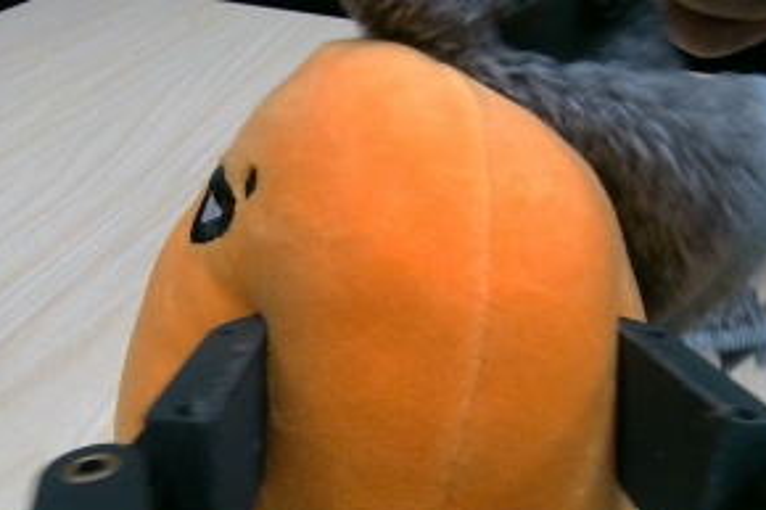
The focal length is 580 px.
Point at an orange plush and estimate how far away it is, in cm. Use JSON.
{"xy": [416, 244], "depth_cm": 7.9}
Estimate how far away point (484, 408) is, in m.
0.078
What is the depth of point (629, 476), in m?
0.086
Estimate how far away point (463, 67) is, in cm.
11.6
